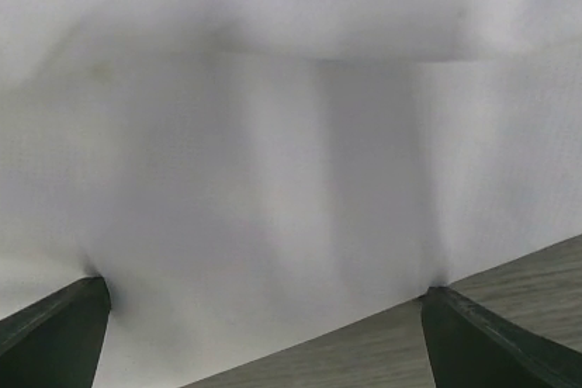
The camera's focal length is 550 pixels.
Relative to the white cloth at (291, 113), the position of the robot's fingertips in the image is lower.
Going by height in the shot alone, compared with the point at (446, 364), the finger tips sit higher.
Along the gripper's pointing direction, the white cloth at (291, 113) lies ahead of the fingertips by 2.7 centimetres.
